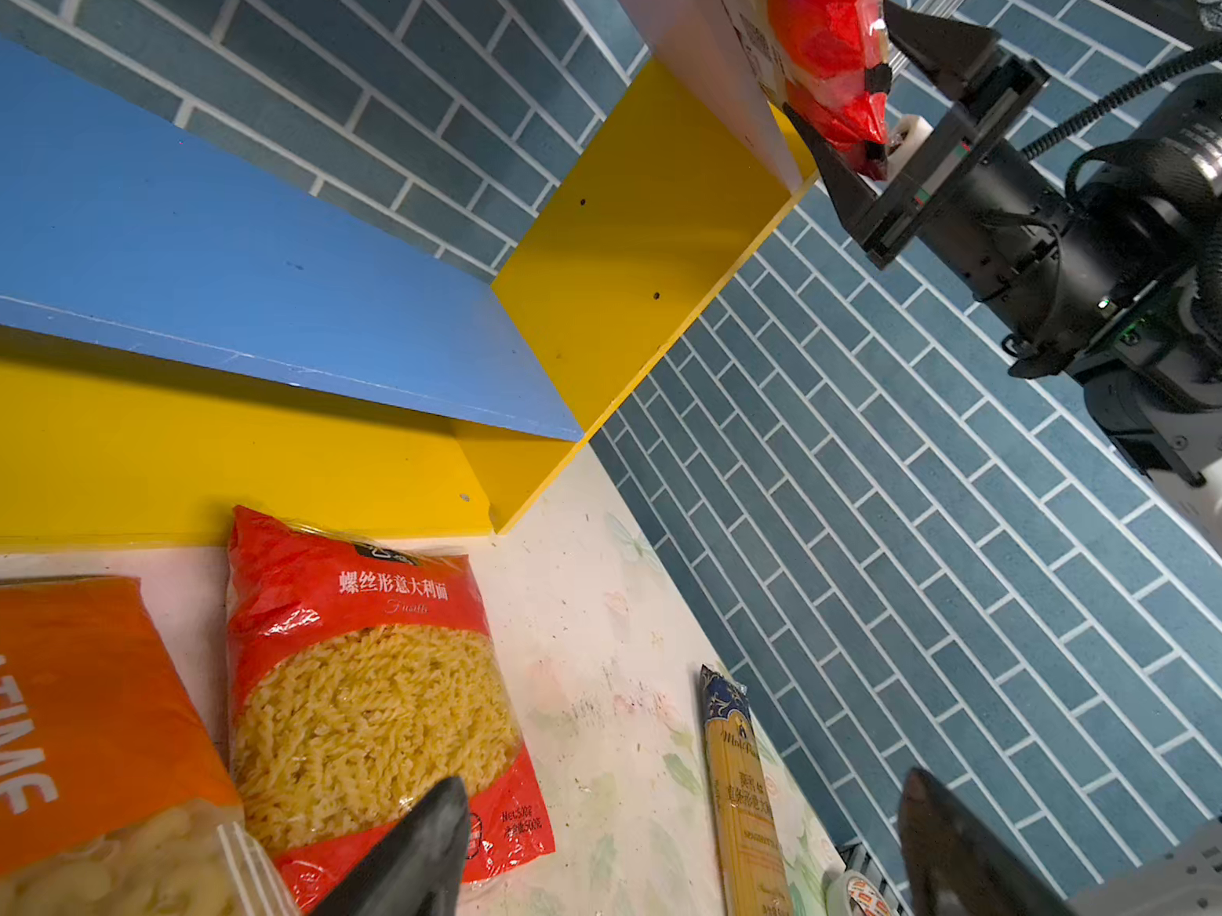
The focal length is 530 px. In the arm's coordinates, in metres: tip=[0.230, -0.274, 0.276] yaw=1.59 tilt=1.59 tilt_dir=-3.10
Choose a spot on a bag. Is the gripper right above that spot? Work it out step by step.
Bag: at (91, 793)
Spot straight below the gripper: below the picture
Offset right in the picture ≈ -0.086 m
Offset up in the picture ≈ 0.061 m
Picture right, in the arm's axes = (cos(yaw), sin(yaw)) = (cos(1.59), sin(1.59)) = (-0.019, 1.000)
Picture up, in the arm's axes = (-sin(yaw), cos(yaw)) = (-1.000, -0.019)
Move = offset right * picture right + offset up * picture up = -0.086 * (-0.019, 1.000) + 0.061 * (-1.000, -0.019) = (-0.059, -0.087) m
New position = tip + move = (0.230, -0.274) + (-0.059, -0.087) = (0.171, -0.361) m
Distance to move = sqrt((-0.059)^2 + (-0.087)^2) = 0.105 m
Lined up (within 0.02 m)? 0.105 >= 0.02, so no
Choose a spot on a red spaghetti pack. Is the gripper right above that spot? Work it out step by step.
Red spaghetti pack: at (368, 695)
Spot straight below the gripper: below the picture
Offset right in the picture ≈ -0.024 m
Offset up in the picture ≈ 0.166 m
Picture right, in the arm's axes = (cos(yaw), sin(yaw)) = (cos(1.59), sin(1.59)) = (-0.019, 1.000)
Picture up, in the arm's axes = (-sin(yaw), cos(yaw)) = (-1.000, -0.019)
Move = offset right * picture right + offset up * picture up = -0.024 * (-0.019, 1.000) + 0.166 * (-1.000, -0.019) = (-0.166, -0.027) m
New position = tip + move = (0.230, -0.274) + (-0.166, -0.027) = (0.064, -0.301) m
Distance to move = sqrt((-0.166)^2 + (-0.027)^2) = 0.168 m
Lined up (within 0.02 m)? 0.168 >= 0.02, so no
